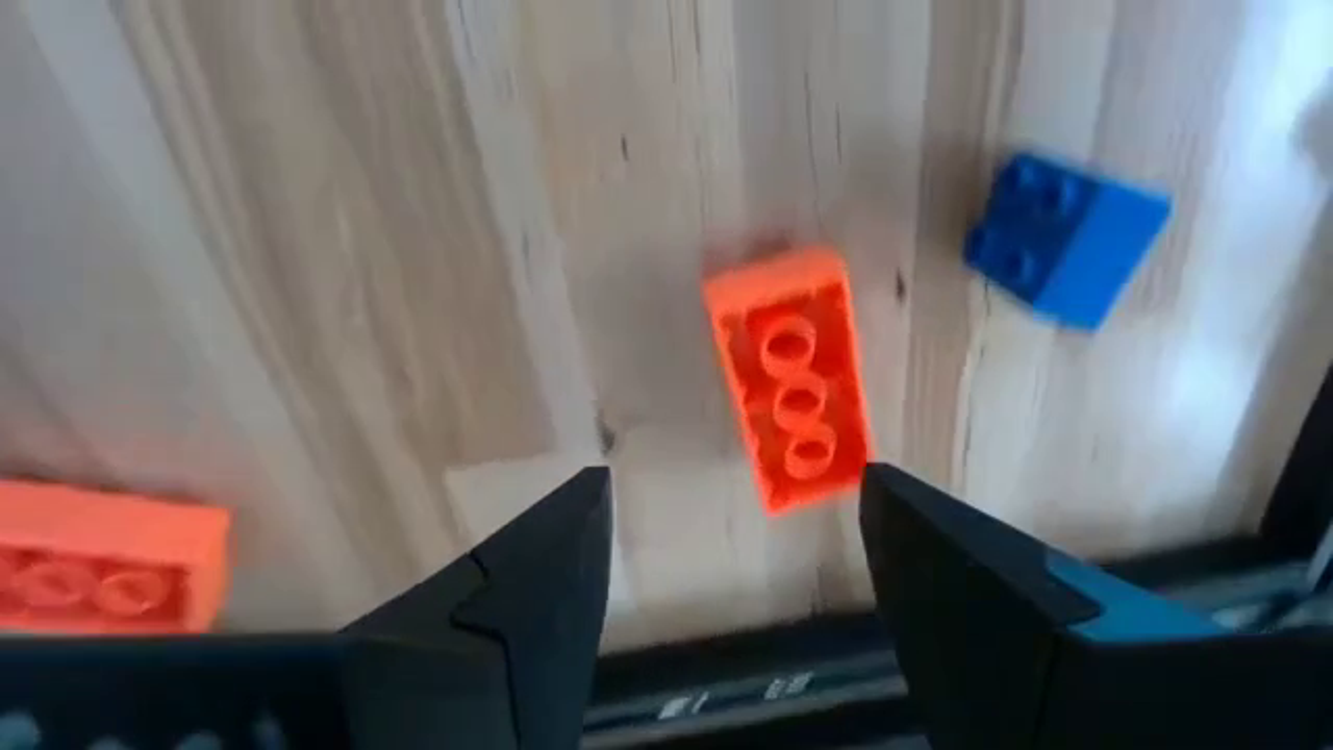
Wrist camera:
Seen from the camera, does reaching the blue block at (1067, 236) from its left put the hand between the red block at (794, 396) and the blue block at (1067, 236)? yes
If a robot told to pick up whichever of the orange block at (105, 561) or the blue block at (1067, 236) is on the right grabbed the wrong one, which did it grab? the orange block
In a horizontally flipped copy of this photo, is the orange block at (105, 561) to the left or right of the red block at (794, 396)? right
